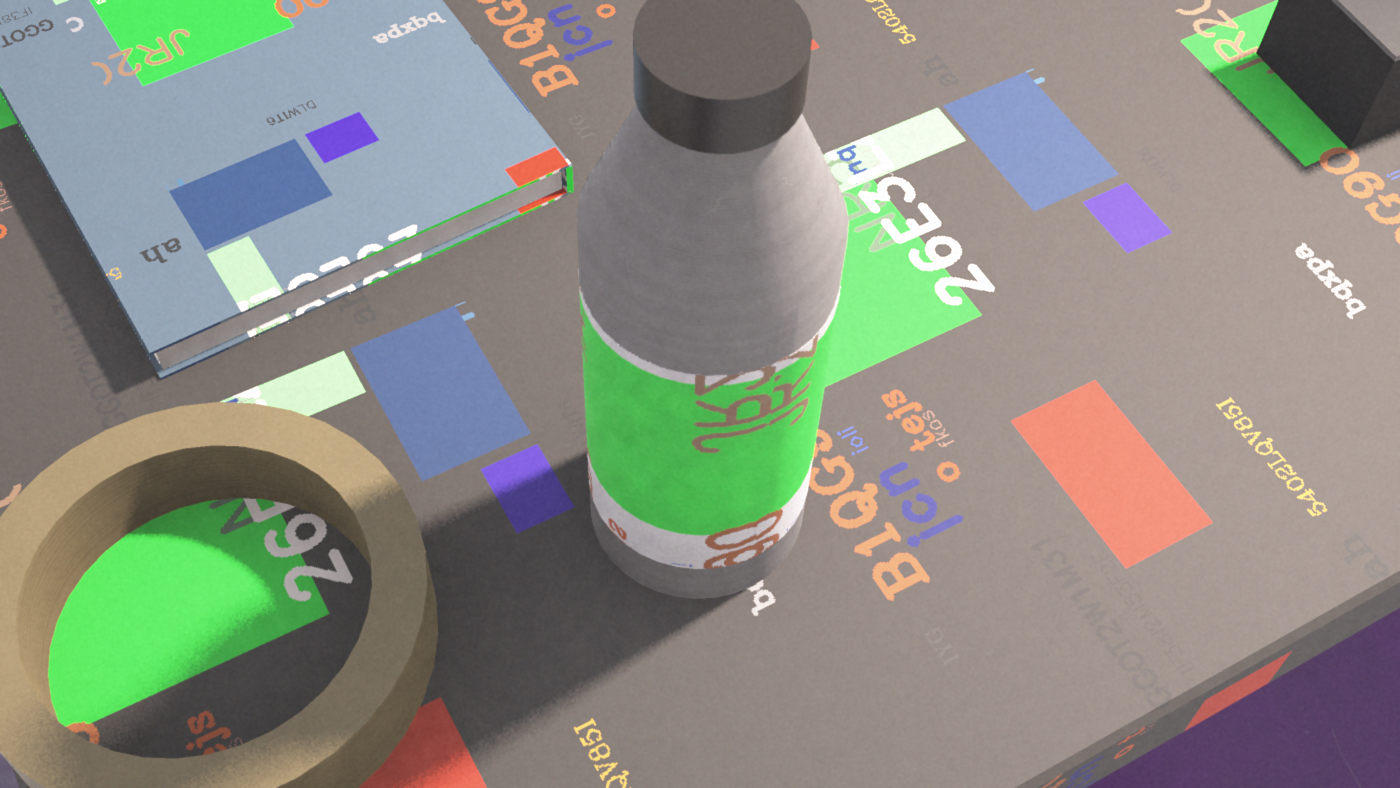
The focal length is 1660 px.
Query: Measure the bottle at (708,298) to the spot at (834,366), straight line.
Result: 13.6 centimeters.
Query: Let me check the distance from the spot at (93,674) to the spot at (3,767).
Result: 80.5 centimeters.
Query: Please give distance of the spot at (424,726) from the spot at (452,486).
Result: 6.2 centimeters.
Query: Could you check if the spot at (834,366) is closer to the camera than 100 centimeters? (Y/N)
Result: Y.
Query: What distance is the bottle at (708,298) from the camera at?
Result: 29.9 centimeters.
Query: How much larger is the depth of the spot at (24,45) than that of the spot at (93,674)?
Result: 9.3 centimeters.
